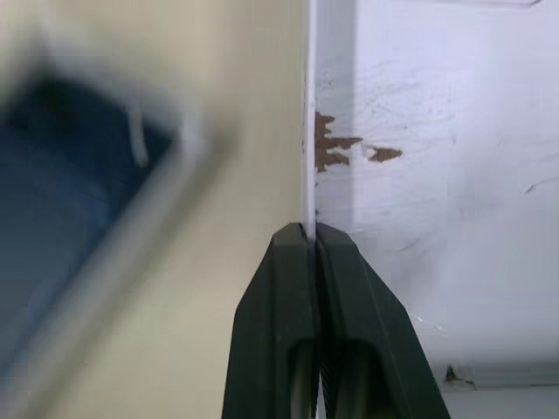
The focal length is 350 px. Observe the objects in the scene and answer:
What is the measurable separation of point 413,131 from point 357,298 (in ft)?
0.224

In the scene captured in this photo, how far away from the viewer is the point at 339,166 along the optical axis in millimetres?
110

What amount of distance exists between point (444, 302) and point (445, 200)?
33mm

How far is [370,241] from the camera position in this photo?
0.358 ft

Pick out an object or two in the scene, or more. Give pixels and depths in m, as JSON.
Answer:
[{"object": "shallow white cardboard lid", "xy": [438, 157], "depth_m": 0.111}]

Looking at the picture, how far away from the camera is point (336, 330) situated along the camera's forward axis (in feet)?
0.199

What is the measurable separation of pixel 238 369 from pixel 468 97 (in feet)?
0.354

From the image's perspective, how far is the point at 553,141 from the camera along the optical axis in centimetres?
11.1

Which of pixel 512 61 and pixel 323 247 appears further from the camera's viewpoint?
pixel 512 61

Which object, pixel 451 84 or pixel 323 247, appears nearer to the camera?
pixel 323 247

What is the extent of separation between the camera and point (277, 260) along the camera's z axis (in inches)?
2.86

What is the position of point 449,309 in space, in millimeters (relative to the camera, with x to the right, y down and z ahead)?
(56, 32, 110)

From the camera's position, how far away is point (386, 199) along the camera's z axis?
10.9 centimetres

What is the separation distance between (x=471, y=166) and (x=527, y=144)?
0.020 m

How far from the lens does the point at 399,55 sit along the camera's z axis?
0.363 ft

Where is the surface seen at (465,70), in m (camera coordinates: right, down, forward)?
(0.062, -0.045, 0.111)

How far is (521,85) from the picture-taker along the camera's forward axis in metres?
0.112
